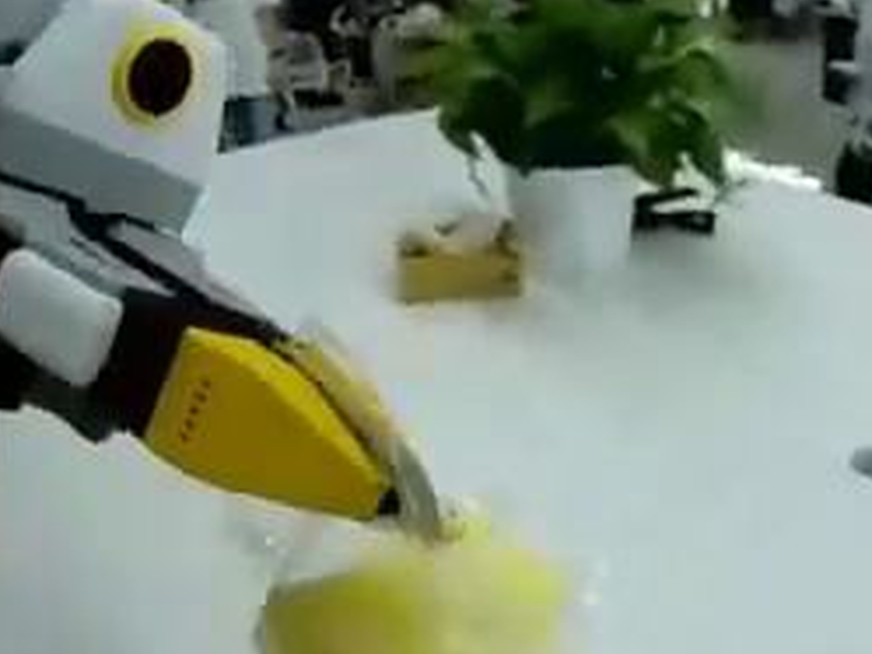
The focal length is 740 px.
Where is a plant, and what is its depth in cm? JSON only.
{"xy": [569, 75], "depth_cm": 69.1}
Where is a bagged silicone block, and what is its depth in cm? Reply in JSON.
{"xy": [404, 652], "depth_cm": 14.0}
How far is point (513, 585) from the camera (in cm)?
37.2
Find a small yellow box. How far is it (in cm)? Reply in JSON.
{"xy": [428, 274], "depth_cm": 78.6}
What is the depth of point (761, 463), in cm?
48.3
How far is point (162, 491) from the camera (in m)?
0.555
